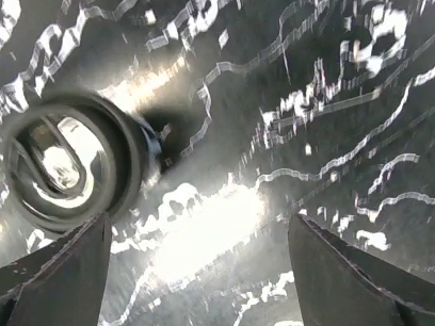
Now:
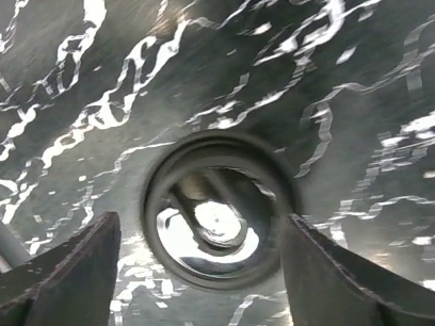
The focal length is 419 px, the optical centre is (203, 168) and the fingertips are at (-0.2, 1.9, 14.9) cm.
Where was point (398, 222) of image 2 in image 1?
[279, 196]
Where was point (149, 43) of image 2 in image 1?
[55, 29]
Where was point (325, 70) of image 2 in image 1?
[207, 53]
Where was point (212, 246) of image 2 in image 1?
[53, 189]
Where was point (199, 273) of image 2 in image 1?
[47, 217]
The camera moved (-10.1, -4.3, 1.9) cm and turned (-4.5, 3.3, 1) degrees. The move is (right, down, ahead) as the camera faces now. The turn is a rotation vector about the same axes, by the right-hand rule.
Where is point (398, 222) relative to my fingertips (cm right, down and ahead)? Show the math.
Match in image 1: (279, 196)
Lens distortion: small
Corrected for the turn = (279, 196) rotated by (4.5, -3.3, -1) degrees = (254, 162)
Disparity in x = 254 - 398 = -144 px
Pixels from centre = 254 - 203 = 51 px
Depth = (focal length * move right - pixels from centre * move ahead) / disparity = (419 * (-10.1) - 51 * 1.9) / (-144) = (-4231.9 - 96.9) / (-144) = -4328.8 / (-144) = 30.1 cm
Right of the camera = (x - centre x) * depth / focal length = (398 - 203) * 30.1 / 419 = 14.0 cm
Down from the camera = (y - centre y) * depth / focal length = (222 - 168) * 30.1 / 419 = 3.9 cm
From the fingertips = (right, down, depth) - fingertips = (14.0, 3.9, 30.1) - (-0.2, 1.9, 14.9) = (14.2, 2.0, 15.2) cm
Between the fingers? no
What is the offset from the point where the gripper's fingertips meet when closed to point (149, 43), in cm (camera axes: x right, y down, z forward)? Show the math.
Match in image 1: (55, 29)
Lens distortion: small
Corrected for the turn = (55, 29) rotated by (4.5, -3.3, -1) degrees = (19, -9)
Disparity in x = 19 - 149 = -130 px
Pixels from centre = 19 - 203 = -184 px
Depth = (focal length * move right - pixels from centre * move ahead) / disparity = (419 * (-10.1) - (-184) * 1.9) / (-130) = (-4231.9 - (-349.6)) / (-130) = -3882.3 / (-130) = 29.9 cm
Right of the camera = (x - centre x) * depth / focal length = (149 - 203) * 29.9 / 419 = -3.9 cm
Down from the camera = (y - centre y) * depth / focal length = (43 - 168) * 29.9 / 419 = -8.9 cm
From the fingertips = (right, down, depth) - fingertips = (-3.9, -8.9, 29.9) - (-0.2, 1.9, 14.9) = (-3.7, -10.8, 15.0) cm
Between the fingers? no
